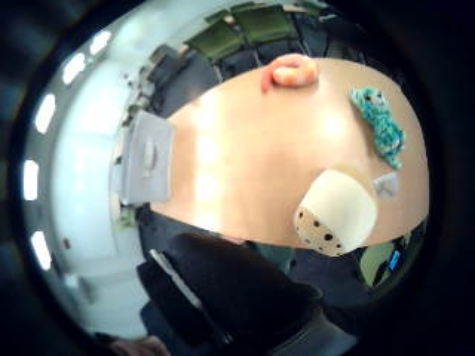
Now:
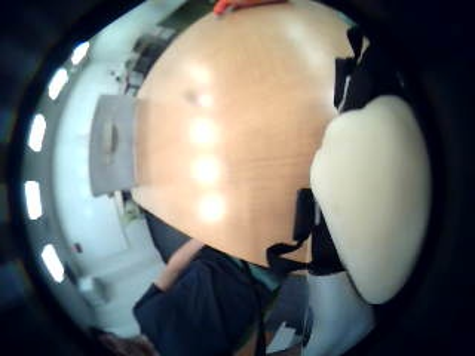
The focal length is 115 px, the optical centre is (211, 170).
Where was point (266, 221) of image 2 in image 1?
[277, 221]
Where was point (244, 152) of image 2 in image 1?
[270, 192]
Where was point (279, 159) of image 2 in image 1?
[284, 197]
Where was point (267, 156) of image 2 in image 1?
[279, 195]
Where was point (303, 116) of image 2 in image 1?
[295, 182]
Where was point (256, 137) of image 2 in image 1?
[275, 187]
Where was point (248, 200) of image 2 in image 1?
[269, 212]
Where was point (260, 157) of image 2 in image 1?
[276, 195]
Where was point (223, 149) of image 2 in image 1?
[260, 189]
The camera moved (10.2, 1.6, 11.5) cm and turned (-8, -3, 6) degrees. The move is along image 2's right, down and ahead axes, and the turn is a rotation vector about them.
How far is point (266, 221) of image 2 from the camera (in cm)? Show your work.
Same point in image 1: (277, 221)
Lens distortion: too large to triangulate
Estimated depth: about 8.2 cm
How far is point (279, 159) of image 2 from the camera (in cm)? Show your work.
Same point in image 1: (284, 197)
Lens distortion: too large to triangulate
Estimated depth: about 7.2 cm
